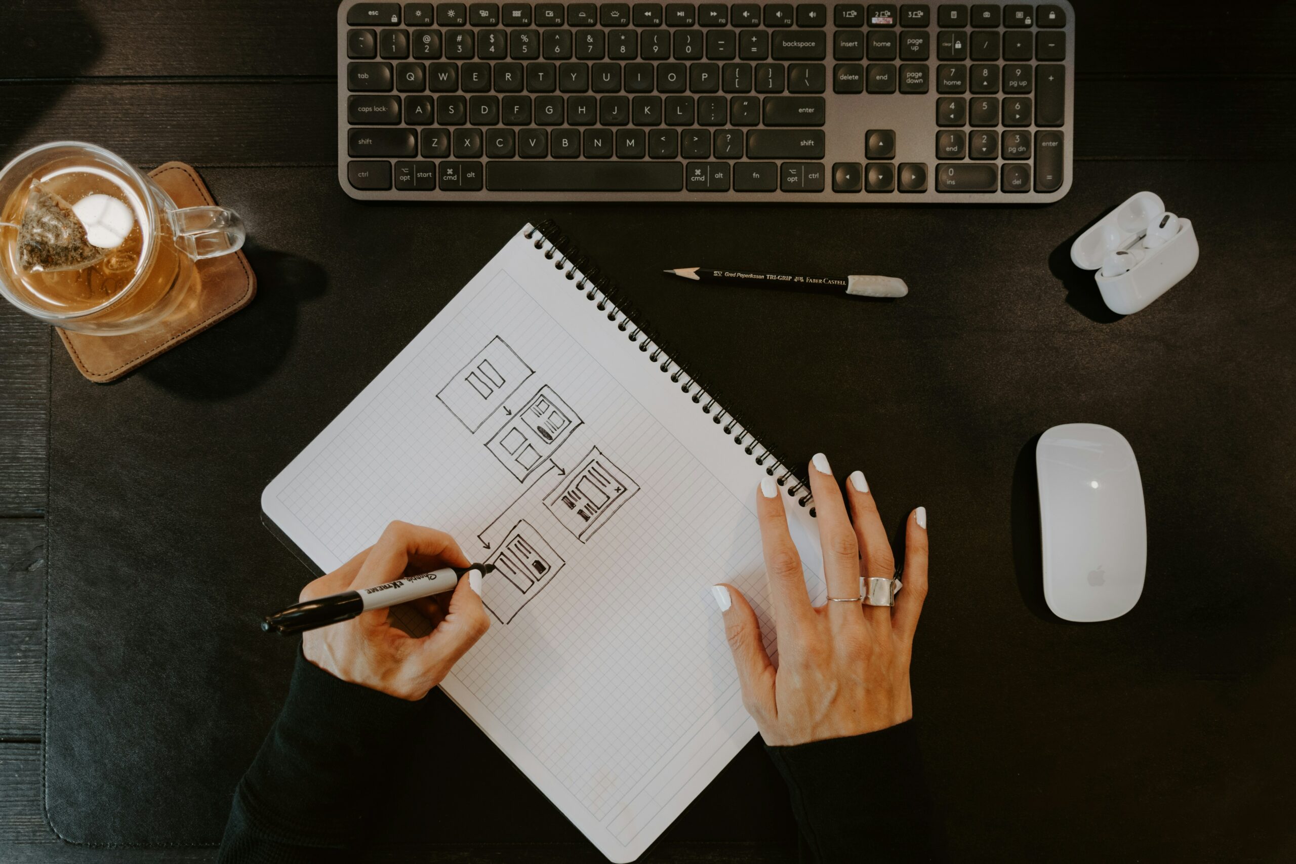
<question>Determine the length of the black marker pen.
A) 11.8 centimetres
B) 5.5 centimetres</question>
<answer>A) 11.8 centimetres</answer>
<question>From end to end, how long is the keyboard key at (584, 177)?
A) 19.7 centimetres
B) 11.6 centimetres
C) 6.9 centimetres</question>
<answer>B) 11.6 centimetres</answer>
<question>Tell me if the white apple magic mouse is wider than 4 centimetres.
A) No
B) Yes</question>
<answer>B) Yes</answer>
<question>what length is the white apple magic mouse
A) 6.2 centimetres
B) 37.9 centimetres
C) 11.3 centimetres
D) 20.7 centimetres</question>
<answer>C) 11.3 centimetres</answer>
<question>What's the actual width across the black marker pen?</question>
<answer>1.0 centimetres</answer>
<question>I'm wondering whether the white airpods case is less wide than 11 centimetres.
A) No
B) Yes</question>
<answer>B) Yes</answer>
